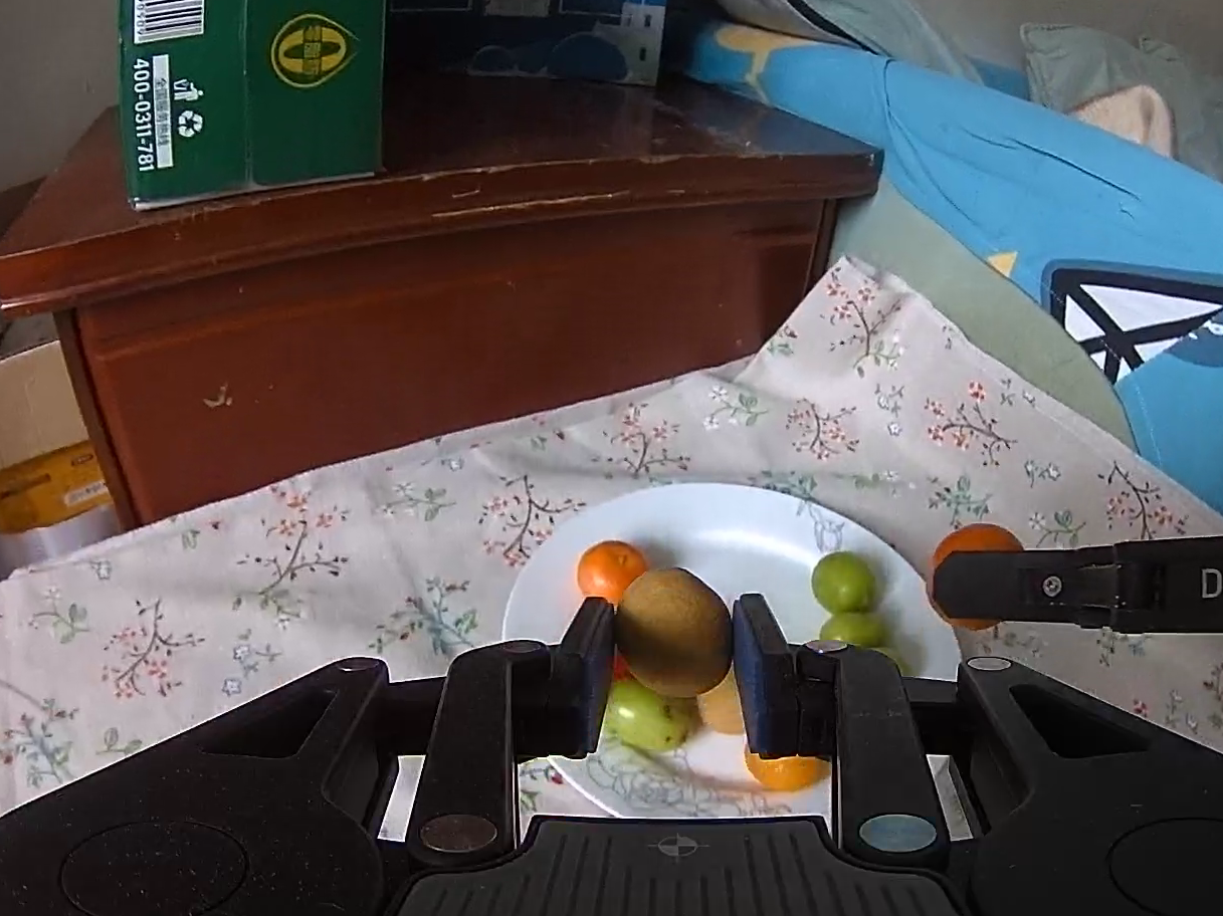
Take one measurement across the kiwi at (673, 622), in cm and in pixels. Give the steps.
Physical size ≈ 2.6 cm
Edge pixels: (673, 568), (673, 697)
Size in the image = 697 − 568 = 129 px
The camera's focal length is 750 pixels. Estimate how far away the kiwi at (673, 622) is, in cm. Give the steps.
Depth = focal length × physical size / size in the image = 750 × 2.6 / 129 = 15.1 cm
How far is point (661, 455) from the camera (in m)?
0.442
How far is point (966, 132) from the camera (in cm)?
39.2
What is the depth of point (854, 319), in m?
0.457
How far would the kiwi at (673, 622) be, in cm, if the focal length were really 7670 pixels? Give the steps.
Depth = focal length × physical size / size in the image = 7670 × 2.6 / 129 = 154.6 cm
